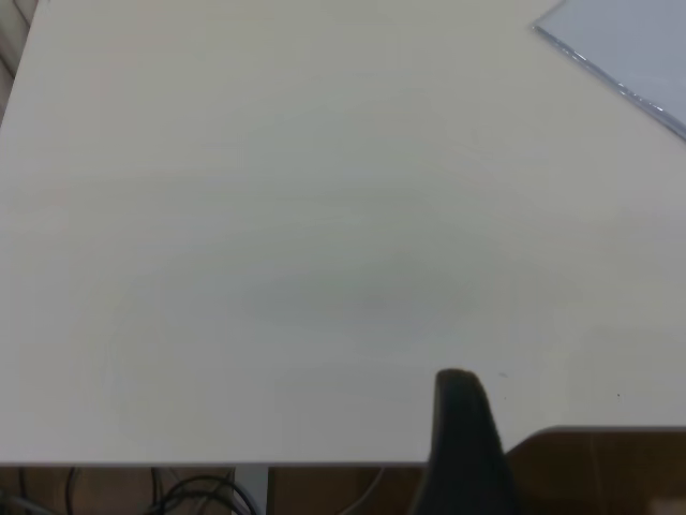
### How far off is the bag near [631, 48] from whoever took this picture?
Roughly 60.4 cm from the viewpoint.

### the point at [524, 248] or the point at [546, 477] nearer to camera
The point at [524, 248] sits closer.

### What is the true 3D distance from the point at [524, 248] to the bag near [631, 48]?
About 23.4 cm.

### How far from the camera would you say the point at [401, 351] is?
I'd say 48.8 cm.

